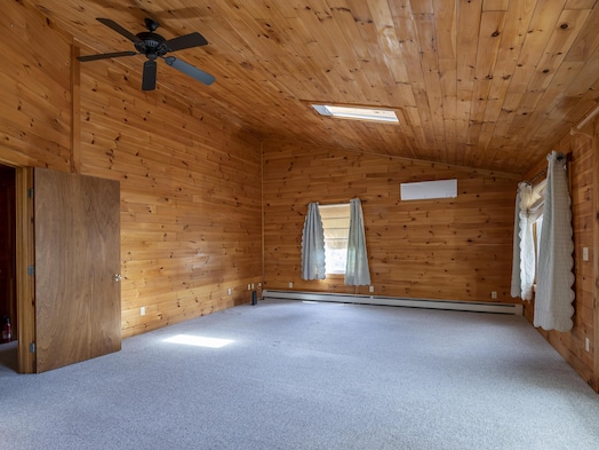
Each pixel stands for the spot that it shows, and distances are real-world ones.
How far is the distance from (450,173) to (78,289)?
5.82 meters

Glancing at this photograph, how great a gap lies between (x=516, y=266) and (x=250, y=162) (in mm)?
4763

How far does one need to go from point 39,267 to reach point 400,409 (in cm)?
328

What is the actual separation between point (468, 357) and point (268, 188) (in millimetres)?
5071

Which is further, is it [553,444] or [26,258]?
[26,258]

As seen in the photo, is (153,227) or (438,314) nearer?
(153,227)

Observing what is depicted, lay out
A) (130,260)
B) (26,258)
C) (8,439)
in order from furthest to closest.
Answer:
(130,260), (26,258), (8,439)

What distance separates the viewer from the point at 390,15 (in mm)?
2392

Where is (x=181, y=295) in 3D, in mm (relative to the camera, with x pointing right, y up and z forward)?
(-1729, -1033, 5824)

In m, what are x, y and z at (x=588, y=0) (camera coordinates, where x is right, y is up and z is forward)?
(1.24, 0.97, 1.83)

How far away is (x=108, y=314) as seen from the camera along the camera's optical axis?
13.7 ft

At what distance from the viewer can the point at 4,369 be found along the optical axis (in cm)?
365

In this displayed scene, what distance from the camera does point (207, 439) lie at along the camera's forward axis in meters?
2.42

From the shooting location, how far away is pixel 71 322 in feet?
12.5

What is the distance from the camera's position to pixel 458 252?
22.7ft

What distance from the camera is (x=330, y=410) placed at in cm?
286

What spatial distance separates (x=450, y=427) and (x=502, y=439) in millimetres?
287

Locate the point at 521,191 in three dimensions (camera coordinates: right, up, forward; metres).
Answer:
(3.02, 0.45, 5.71)

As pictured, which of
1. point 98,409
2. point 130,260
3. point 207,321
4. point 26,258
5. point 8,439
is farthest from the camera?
point 207,321

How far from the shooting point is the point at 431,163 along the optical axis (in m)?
7.05

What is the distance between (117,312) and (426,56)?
3.81 m

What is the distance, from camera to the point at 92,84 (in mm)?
4424

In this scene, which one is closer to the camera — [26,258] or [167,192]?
[26,258]
